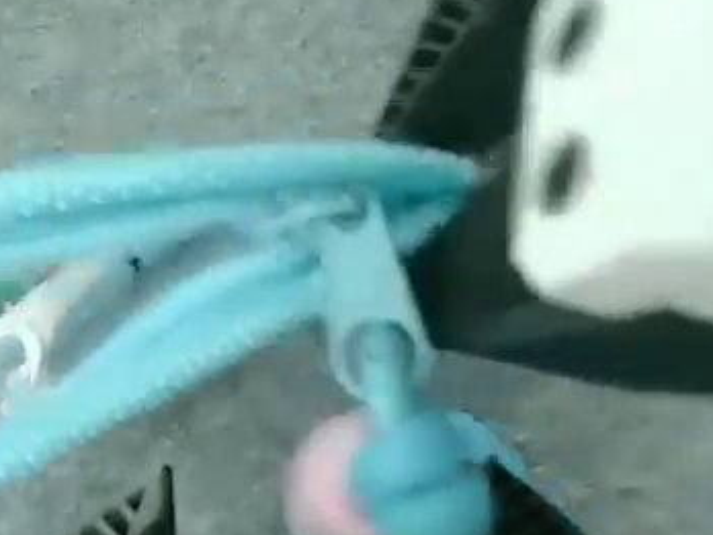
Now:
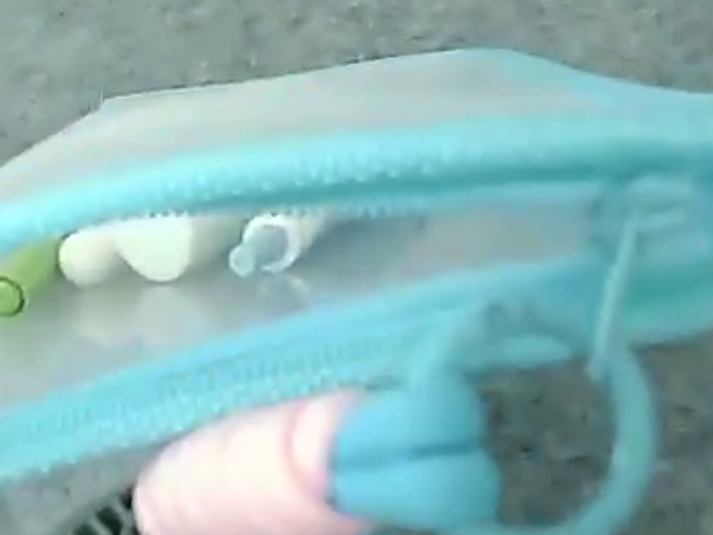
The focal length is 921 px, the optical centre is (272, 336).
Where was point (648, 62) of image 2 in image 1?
[301, 88]
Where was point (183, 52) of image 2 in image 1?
out of view
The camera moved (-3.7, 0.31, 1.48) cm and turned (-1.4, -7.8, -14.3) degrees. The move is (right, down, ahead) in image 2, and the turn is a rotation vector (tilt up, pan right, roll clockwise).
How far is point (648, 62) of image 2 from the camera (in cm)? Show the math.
Same point in image 1: (301, 88)
Lens distortion: small
Corrected for the turn = (301, 88) rotated by (1.4, 7.8, 14.3) degrees = (492, 90)
Parallax in x = 492 − 648 = -156 px
Pixels from centre = 492 − 272 = 220 px
Depth = (focal length × move right − pixels from centre × move ahead) / parallax = (921 × (-3.7) − 220 × 1.48) / (-156) = (-3407.7 − 325.6) / (-156) = -3733.3 / (-156) = 23.9 cm
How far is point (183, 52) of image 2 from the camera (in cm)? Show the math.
Same point in image 1: out of view, so can't triangulate
Depth ≈ 28.7 cm
